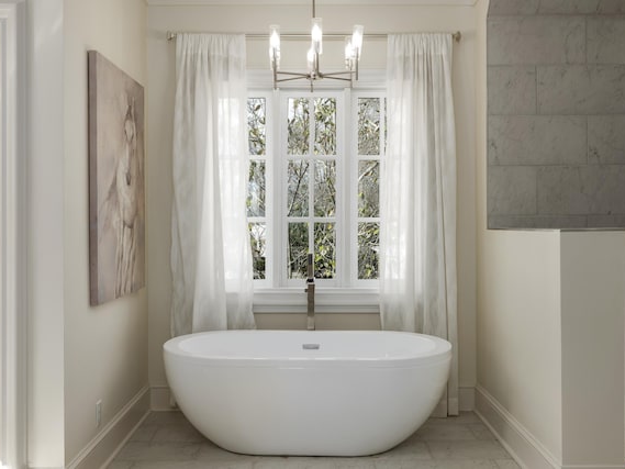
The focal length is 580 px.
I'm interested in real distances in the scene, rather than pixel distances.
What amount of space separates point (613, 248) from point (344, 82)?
2.15 metres

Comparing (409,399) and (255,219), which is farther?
(255,219)

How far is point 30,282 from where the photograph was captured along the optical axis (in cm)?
259

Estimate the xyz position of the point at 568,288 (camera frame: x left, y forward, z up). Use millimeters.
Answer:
(-1197, 2724, -252)

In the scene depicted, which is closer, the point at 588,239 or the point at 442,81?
the point at 588,239

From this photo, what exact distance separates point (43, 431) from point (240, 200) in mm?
1885

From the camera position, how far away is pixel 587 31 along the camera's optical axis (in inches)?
149

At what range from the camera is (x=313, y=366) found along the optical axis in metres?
3.02

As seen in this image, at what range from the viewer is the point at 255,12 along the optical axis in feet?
13.2

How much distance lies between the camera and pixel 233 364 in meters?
3.03

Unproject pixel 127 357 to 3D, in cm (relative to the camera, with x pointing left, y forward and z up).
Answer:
(115, 360, -77)

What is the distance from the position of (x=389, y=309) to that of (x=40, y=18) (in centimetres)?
266

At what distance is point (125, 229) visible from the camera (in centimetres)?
344

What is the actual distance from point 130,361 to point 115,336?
35 cm

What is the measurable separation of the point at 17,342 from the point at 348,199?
234 cm

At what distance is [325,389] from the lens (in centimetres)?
302

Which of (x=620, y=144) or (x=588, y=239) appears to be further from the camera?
(x=620, y=144)

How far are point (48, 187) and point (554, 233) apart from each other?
93.0 inches

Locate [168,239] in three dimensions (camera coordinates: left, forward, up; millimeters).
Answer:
(1009, 4052, -39)

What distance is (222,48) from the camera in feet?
12.9

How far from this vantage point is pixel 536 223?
3.79 meters
